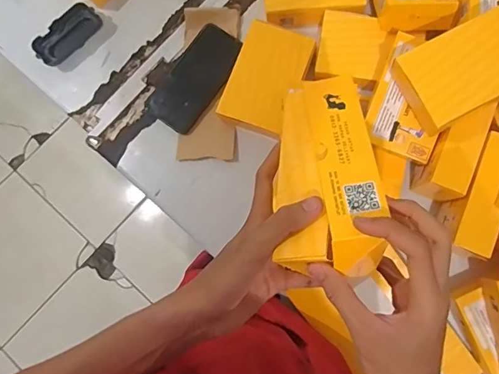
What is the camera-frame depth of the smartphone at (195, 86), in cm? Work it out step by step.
Opposite edges: (230, 34), (163, 123)
Real size across the view ≈ 17.6 cm
Apparent size = sqrt((230 - 163)^2 + (123 - 34)^2) = 111 px
Focal length ≈ 430 px
Distance from the camera = focal length * real size / apparent size = 430 * 17.6 / 111 = 68.2 cm
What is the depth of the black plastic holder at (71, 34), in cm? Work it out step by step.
Opposite edges: (40, 60), (94, 8)
Real size across the view ≈ 12.0 cm
Apparent size = sqrt((94 - 40)^2 + (60 - 8)^2) = 75 px
Distance from the camera = focal length * real size / apparent size = 430 * 12.0 / 75 = 68.8 cm
